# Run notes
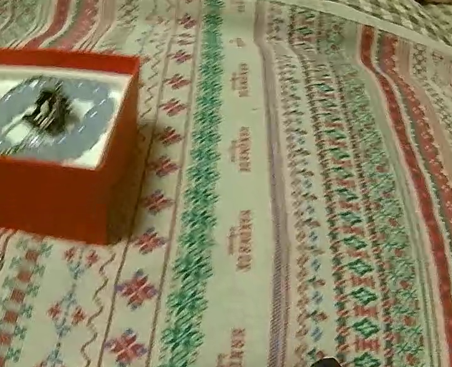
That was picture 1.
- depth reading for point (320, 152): 25.9 cm.
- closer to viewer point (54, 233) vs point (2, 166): Point (2, 166).
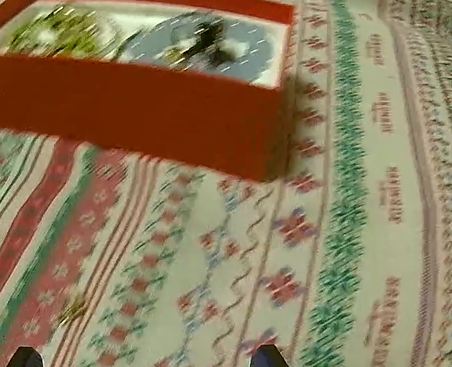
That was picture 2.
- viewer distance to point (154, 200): 17.8 cm.
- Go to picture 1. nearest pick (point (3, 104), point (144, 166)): Point (3, 104).
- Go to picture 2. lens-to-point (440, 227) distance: 17.9 cm.
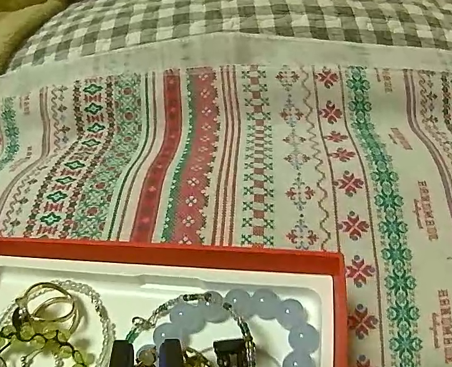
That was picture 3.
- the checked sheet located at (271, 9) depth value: 34.1 cm.
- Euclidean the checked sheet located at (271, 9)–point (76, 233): 26.9 cm.
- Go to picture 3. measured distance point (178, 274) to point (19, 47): 37.4 cm.
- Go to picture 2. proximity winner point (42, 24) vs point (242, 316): Point (242, 316).
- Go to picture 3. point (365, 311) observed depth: 18.3 cm.
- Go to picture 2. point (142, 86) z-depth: 16.0 cm.
